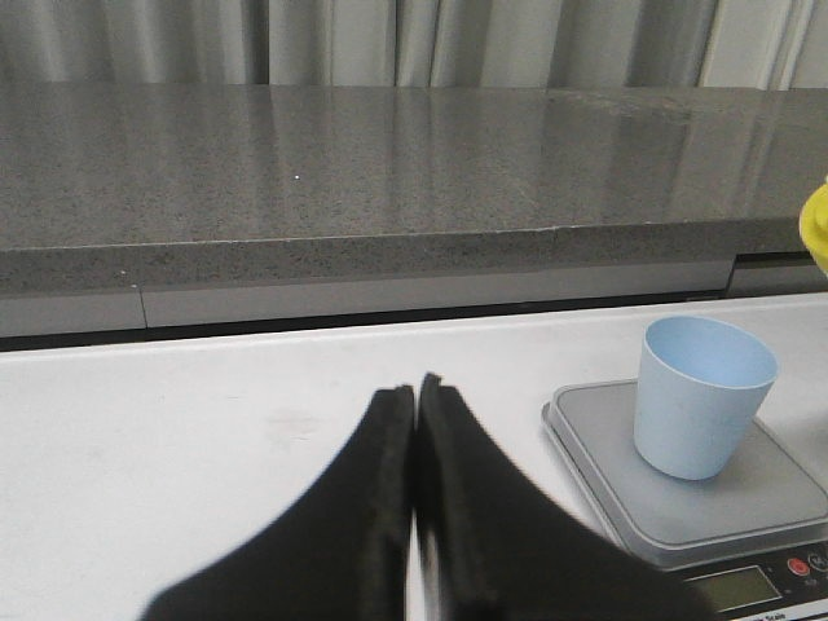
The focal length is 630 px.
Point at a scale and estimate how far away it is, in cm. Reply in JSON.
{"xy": [740, 533], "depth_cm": 36.6}
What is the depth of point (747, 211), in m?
0.646
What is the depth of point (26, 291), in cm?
52.3
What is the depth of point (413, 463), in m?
0.107
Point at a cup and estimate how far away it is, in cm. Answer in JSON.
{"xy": [696, 362], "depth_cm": 40.7}
